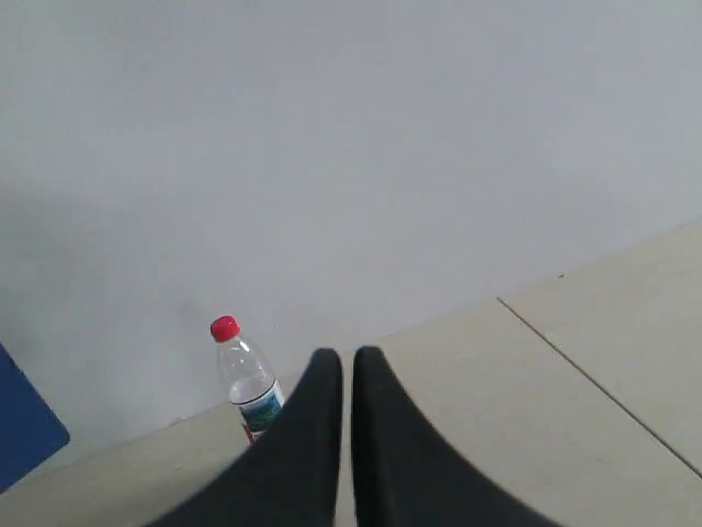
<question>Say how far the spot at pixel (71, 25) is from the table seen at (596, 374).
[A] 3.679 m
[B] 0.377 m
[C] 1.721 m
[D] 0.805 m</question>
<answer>D</answer>
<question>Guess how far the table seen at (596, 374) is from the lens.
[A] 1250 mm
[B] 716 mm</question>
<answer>B</answer>
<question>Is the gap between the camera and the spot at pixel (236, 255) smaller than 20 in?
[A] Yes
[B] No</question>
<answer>B</answer>
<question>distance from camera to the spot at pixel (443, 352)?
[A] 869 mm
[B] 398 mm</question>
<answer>A</answer>
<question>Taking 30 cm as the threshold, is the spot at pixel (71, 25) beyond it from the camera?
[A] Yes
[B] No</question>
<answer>A</answer>
